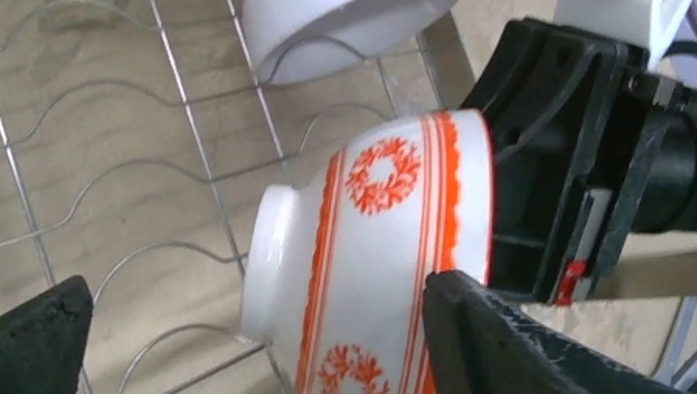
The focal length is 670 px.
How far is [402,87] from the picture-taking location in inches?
17.76

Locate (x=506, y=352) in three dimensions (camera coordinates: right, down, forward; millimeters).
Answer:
(24, 24, 105)

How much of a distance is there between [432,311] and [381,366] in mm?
26

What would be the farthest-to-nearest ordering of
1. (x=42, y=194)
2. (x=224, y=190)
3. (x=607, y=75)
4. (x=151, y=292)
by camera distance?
(x=224, y=190) → (x=151, y=292) → (x=42, y=194) → (x=607, y=75)

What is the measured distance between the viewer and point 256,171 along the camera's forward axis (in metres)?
0.375

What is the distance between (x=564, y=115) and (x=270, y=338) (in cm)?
13.1

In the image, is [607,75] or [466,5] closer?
[607,75]

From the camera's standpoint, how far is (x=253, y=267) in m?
0.194

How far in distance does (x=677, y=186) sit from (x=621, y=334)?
315 mm

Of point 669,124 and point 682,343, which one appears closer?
point 669,124

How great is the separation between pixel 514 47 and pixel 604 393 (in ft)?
0.642

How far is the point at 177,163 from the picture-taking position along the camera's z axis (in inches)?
13.70

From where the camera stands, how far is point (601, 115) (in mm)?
238

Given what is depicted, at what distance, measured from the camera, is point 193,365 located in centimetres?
33.6

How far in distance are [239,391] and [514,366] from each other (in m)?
0.271

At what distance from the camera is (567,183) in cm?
24.3

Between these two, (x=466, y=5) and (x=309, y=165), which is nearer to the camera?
(x=309, y=165)

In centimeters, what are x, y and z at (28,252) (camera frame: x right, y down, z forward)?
(-14.8, 2.5, 29.8)

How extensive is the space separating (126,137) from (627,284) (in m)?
0.242

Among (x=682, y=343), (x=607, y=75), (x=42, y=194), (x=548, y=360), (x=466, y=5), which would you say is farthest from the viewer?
(x=682, y=343)

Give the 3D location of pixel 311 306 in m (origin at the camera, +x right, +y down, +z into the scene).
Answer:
(-0.010, 0.029, 0.176)

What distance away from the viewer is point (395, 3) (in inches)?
11.68

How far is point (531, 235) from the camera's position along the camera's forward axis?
252 millimetres
